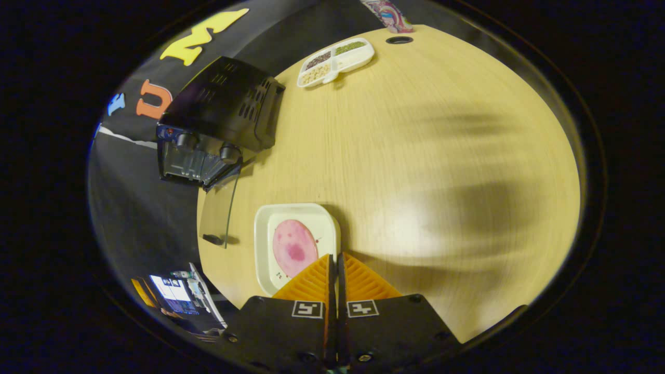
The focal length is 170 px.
[request] If you stretched a string from the white square plate located at x=266, y=243 straight to the point at x=245, y=104, how long would it be?
A: 26.1 cm
B: 18.2 cm
[reply] A
[request] the point at x=447, y=137 further than 5 cm from cam
A: Yes
B: No
[reply] A
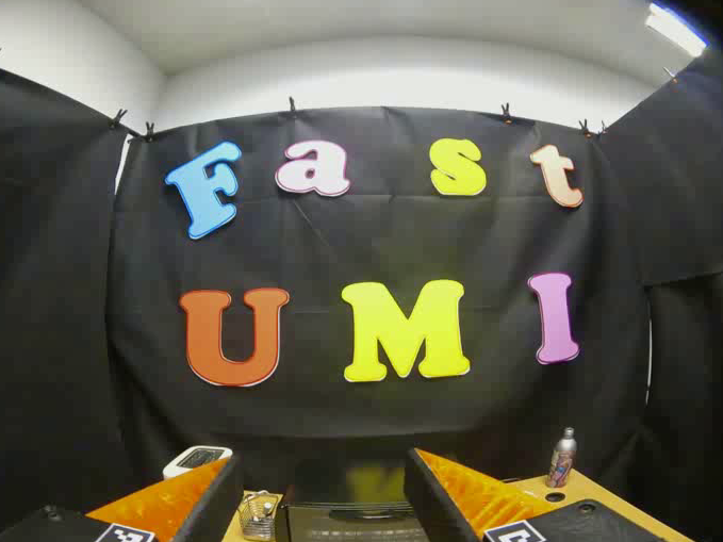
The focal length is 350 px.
[request] If you stretched a string from the slim metal bottle located at x=560, y=459 straight to the point at x=560, y=140, how long would it be?
A: 27.1 cm
B: 241.0 cm
C: 56.2 cm
D: 116.4 cm
[reply] D
[request] the point at x=372, y=99 further than 250 cm from cam
A: No
B: Yes
[reply] A
